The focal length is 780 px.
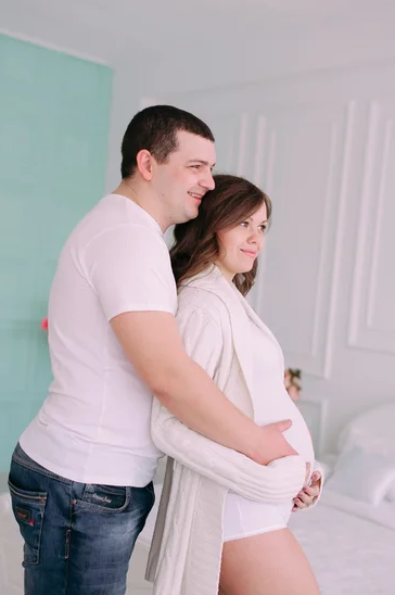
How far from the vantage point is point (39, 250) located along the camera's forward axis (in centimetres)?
504

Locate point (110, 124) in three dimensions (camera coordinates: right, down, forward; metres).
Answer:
(-0.60, -1.19, 5.36)

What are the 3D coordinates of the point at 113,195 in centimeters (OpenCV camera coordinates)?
(-16, -20, 151)

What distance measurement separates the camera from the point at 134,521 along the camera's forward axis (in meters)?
1.48

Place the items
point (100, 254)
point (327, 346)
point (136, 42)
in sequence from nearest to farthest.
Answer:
1. point (100, 254)
2. point (327, 346)
3. point (136, 42)

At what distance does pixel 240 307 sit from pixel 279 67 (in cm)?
306

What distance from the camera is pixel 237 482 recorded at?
1399 mm

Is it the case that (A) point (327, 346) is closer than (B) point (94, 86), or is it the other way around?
(A) point (327, 346)

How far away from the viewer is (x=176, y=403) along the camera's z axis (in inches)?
53.7

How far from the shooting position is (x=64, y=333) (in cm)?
146

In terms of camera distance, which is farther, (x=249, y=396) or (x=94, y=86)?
(x=94, y=86)

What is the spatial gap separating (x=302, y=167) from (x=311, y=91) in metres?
0.41

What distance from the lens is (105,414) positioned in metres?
1.42

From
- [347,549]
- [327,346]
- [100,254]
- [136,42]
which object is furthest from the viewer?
[136,42]

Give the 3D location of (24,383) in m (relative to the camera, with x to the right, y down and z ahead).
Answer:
(-1.10, 0.55, 4.96)

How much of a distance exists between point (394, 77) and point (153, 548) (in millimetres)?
2919

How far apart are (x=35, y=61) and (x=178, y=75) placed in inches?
35.7

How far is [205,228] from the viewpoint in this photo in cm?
172

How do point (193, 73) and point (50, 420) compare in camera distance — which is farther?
point (193, 73)

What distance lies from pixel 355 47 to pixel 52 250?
2.30 m

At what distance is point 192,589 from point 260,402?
1.24ft

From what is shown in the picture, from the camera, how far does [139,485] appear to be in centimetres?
146

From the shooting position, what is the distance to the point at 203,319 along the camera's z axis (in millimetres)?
1488
